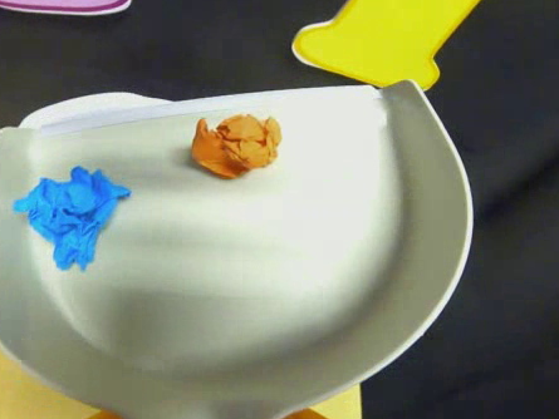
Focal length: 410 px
Could you estimate how far the surface at (276,103) is from the camera?
[A] 79 millimeters [B] 167 millimeters
Answer: B
Compute the norm of the vector from the surface at (276,103) to the surface at (256,162).
[A] 17 millimeters [B] 64 millimeters [C] 124 millimeters [D] 33 millimeters
Answer: D
how far away is the surface at (60,235) from the camera in this shot
[A] 40 millimeters [B] 144 millimeters [C] 94 millimeters [D] 61 millimeters
Answer: B
